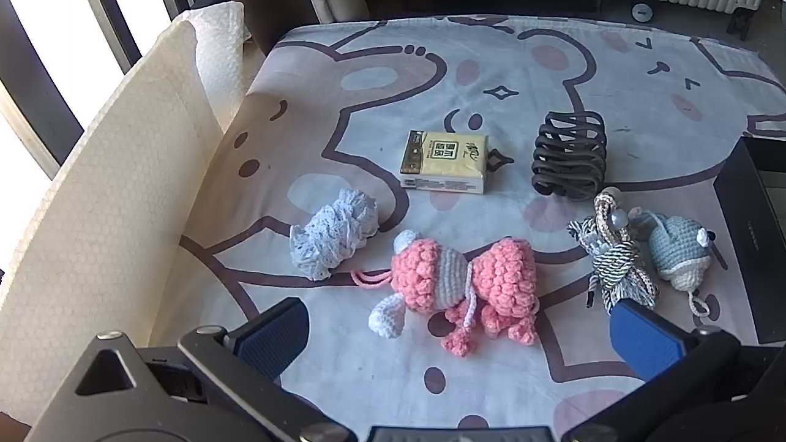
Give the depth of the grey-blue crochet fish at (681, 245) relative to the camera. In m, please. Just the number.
0.325
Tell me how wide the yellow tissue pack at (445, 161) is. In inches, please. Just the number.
2.9
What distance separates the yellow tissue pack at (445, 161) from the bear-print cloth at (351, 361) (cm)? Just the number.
18.5
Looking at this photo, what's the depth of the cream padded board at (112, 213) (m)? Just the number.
0.285
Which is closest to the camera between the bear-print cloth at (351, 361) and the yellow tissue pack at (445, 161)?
bear-print cloth
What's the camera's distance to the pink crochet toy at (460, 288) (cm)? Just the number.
31.7
